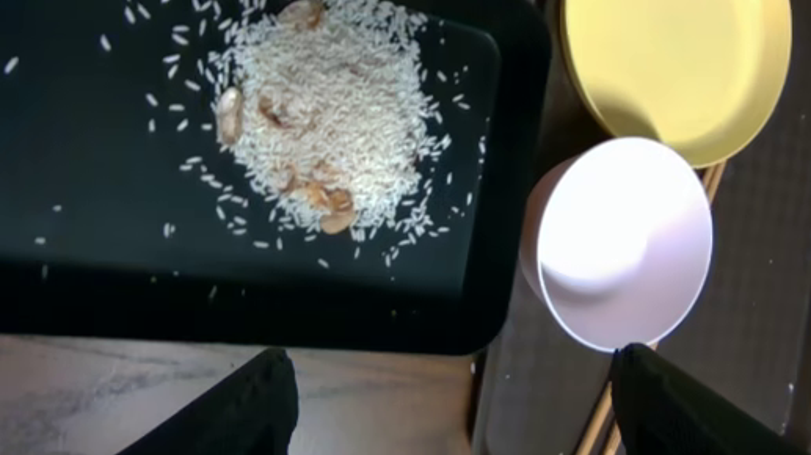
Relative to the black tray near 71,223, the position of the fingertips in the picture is lower.
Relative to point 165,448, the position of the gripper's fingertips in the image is higher.
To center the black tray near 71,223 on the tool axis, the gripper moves 6.7 inches left and 1.6 inches down.
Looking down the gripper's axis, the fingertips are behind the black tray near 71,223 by 5.0 inches.
